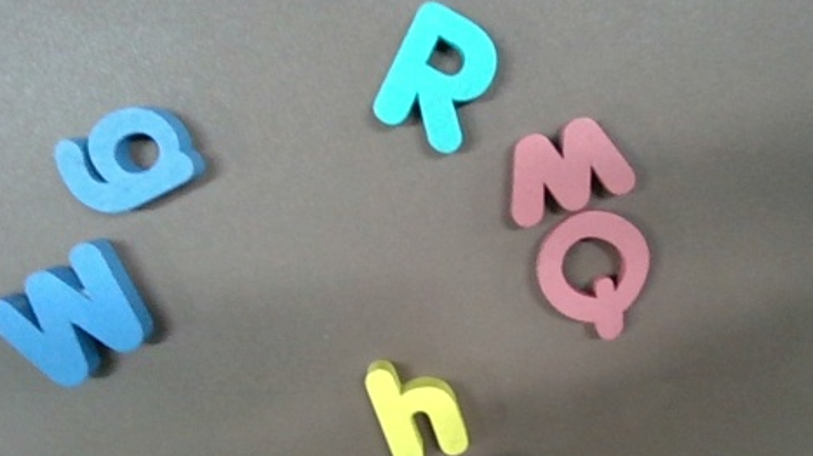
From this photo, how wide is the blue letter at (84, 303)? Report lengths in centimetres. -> To grasp the blue letter at (84, 303), the gripper must open about 3.7 cm.
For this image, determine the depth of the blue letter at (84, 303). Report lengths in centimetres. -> The distance between the lens and the blue letter at (84, 303) is 18.5 cm.
